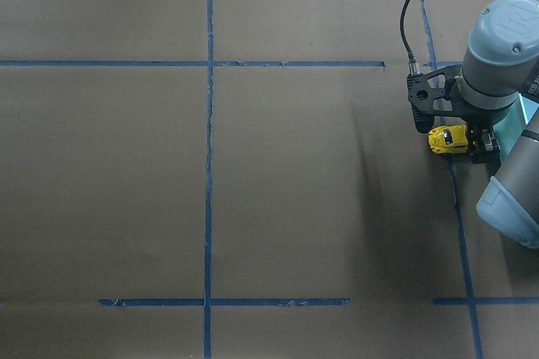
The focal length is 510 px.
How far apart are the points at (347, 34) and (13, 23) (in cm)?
61.1
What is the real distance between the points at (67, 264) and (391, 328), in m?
0.493
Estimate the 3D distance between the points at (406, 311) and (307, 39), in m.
0.479
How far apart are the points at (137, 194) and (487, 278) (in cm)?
55.4
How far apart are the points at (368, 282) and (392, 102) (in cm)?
30.7
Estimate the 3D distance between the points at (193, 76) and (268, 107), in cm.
14.2
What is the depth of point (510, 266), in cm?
78.4
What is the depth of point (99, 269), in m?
0.770
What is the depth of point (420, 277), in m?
0.770
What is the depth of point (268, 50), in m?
0.905
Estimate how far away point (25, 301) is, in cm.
75.6
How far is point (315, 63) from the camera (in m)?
0.901
